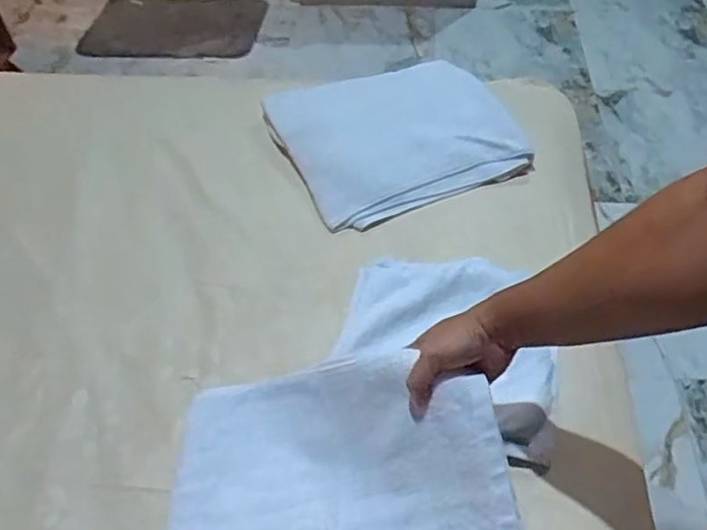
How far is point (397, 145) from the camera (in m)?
0.95
